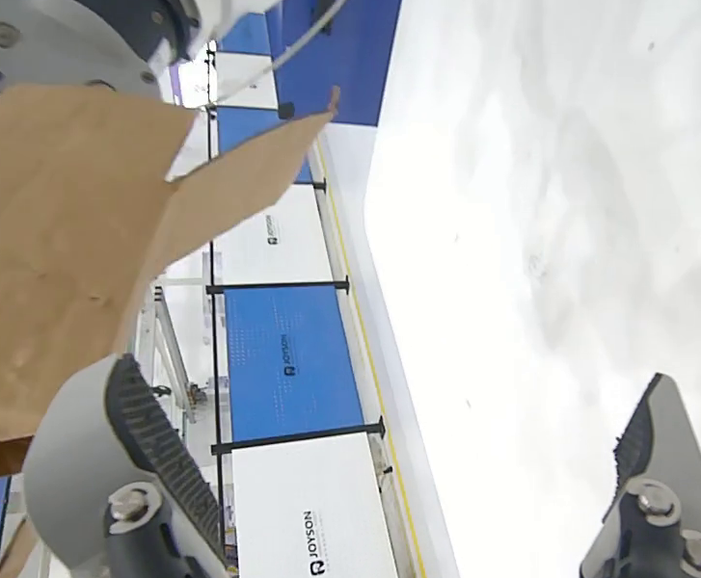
- the point at 586,543 range from camera: 10.2 inches
- the point at 55,170 range from camera: 6.6 inches
- the point at 316,286 range from camera: 159.4 inches
